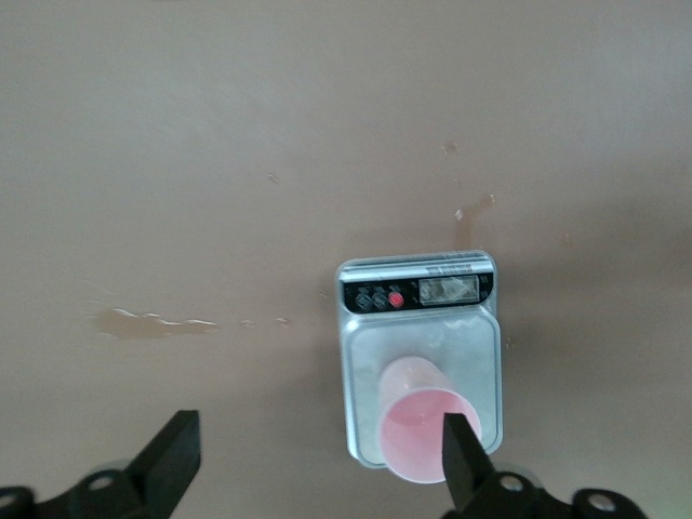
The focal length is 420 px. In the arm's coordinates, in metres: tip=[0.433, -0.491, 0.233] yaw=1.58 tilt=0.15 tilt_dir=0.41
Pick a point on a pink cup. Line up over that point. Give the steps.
Pink cup: pixel (412, 456)
Going straight down, the gripper lands at: (323, 274)
Error right in the picture ≈ 0.065 m
Error up in the picture ≈ -0.121 m
Picture right, in the arm's axes = (cos(yaw), sin(yaw)) = (cos(1.58), sin(1.58)) = (-0.009, 1.000)
Picture up, in the arm's axes = (-sin(yaw), cos(yaw)) = (-1.000, -0.009)
Move = error right * picture right + error up * picture up = 0.065 * (-0.009, 1.000) + (-0.121) * (-1.000, -0.009) = (0.120, 0.066) m
New position = tip + move = (0.433, -0.491) + (0.120, 0.066) = (0.553, -0.425) m
Distance to move = sqrt(0.120^2 + 0.066^2) = 0.137 m
Already lined up (within 0.02 m)? 0.137 >= 0.02, so no
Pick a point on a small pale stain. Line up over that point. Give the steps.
Small pale stain: pixel (119, 323)
Going straight down, the gripper lands at: (323, 274)
Error right in the picture ≈ -0.195 m
Error up in the picture ≈ -0.041 m
Picture right, in the arm's axes = (cos(yaw), sin(yaw)) = (cos(1.58), sin(1.58)) = (-0.009, 1.000)
Picture up, in the arm's axes = (-sin(yaw), cos(yaw)) = (-1.000, -0.009)
Move = error right * picture right + error up * picture up = -0.195 * (-0.009, 1.000) + (-0.041) * (-1.000, -0.009) = (0.043, -0.195) m
New position = tip + move = (0.433, -0.491) + (0.043, -0.195) = (0.476, -0.686) m
Distance to move = sqrt(0.043^2 + (-0.195)^2) = 0.200 m
Already lined up (within 0.02 m)? 0.200 >= 0.02, so no
